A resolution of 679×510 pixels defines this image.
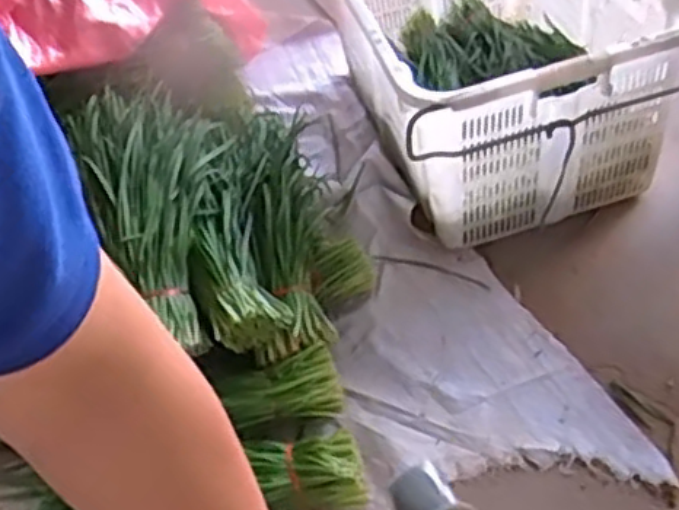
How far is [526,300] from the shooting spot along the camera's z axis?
1.34 m

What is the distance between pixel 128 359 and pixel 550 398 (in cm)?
92.7

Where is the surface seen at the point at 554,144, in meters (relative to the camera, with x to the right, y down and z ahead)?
(0.314, -0.161, 1.258)

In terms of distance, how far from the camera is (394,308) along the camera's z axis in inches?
53.00

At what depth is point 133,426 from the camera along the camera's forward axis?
1.227ft

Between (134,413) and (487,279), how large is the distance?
3.350 ft

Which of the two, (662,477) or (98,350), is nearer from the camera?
(98,350)

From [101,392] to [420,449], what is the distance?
865 mm

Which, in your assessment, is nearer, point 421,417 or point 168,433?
point 168,433

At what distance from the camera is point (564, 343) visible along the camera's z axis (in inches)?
50.69

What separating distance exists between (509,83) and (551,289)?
351mm

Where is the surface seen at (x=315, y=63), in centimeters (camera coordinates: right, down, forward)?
(-4.8, -38.7, 173.4)

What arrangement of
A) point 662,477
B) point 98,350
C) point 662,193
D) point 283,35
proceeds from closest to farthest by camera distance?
point 98,350 → point 662,477 → point 662,193 → point 283,35

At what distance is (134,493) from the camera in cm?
39.1

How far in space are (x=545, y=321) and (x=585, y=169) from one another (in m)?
0.24

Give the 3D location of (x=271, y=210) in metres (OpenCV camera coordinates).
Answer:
(-0.101, -0.067, 1.299)

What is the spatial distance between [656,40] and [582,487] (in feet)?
2.00

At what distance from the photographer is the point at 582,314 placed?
1314mm

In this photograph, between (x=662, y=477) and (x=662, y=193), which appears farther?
(x=662, y=193)

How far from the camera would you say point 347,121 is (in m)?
1.59

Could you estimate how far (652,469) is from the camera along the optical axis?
1123mm

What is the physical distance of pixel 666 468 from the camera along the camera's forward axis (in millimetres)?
1122

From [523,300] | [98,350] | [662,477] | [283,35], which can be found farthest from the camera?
[283,35]
